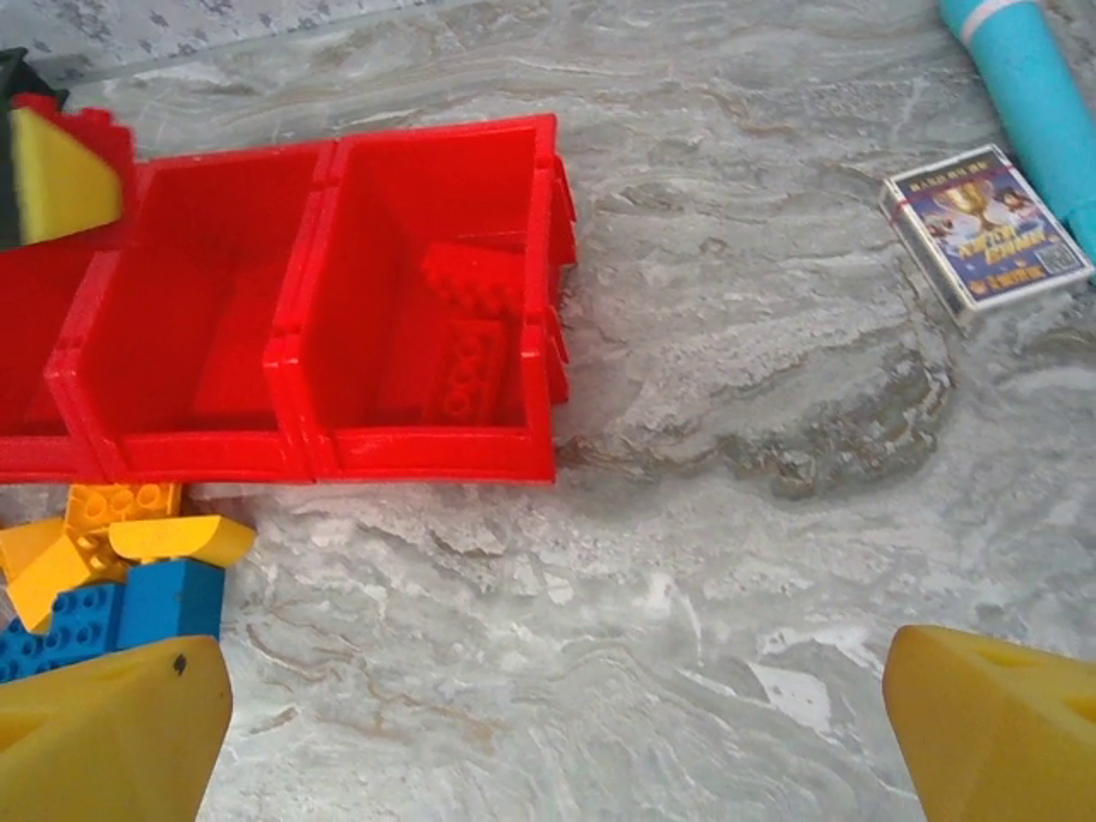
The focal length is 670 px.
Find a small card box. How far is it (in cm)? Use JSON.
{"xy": [985, 232], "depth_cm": 32.8}
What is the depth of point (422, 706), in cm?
30.4
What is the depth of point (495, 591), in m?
0.320
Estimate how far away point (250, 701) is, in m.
0.320
